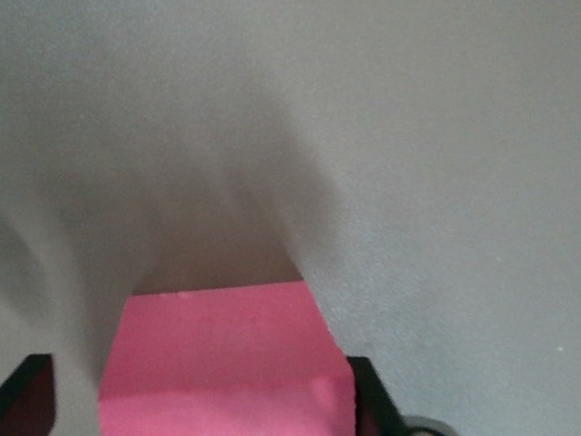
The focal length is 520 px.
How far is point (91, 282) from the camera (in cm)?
17.5
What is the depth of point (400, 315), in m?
0.183
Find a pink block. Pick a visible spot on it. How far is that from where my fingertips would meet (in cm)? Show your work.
Where the fingertips would meet: at (198, 387), depth ≈ 16.4 cm
Pink block: at (228, 387), depth ≈ 11.9 cm
Ahead = object depth - fingertip depth = 11.9 - 16.4 = -4.5 cm
Right of the fingertips ≈ 1.0 cm
Down from the fingertips ≈ -1.7 cm
Distance = sqrt(ahead^2 + right^2 + down^2) = sqrt((-4.5)^2 + 1.0^2 + (-1.7)^2) = 4.9 cm
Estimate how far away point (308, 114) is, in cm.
16.7
